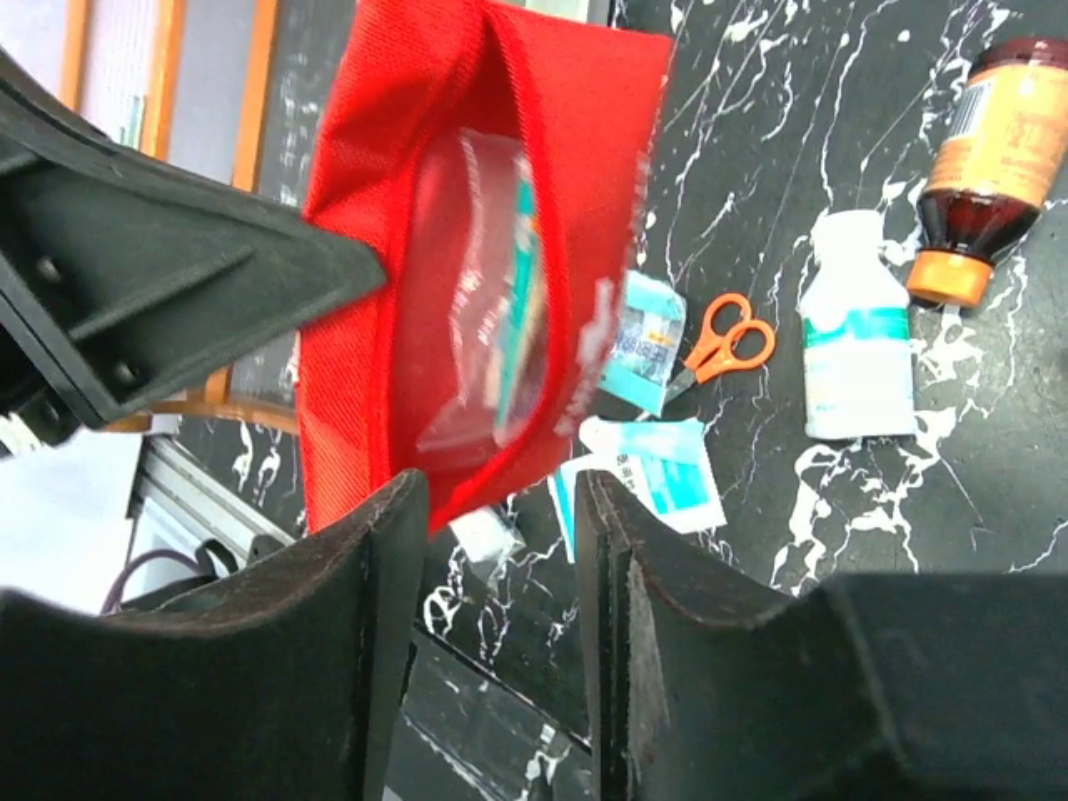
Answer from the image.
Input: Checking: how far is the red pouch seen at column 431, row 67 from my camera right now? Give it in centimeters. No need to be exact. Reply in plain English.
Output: In this image, the depth of the red pouch seen at column 431, row 67 is roughly 16 cm.
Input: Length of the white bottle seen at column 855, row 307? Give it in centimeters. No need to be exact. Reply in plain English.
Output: Taking its longest dimension, the white bottle seen at column 855, row 307 measures about 10 cm.
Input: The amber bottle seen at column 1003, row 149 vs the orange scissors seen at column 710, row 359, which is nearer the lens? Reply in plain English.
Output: Of the two, the amber bottle seen at column 1003, row 149 and the orange scissors seen at column 710, row 359, the one nearest the camera is the amber bottle.
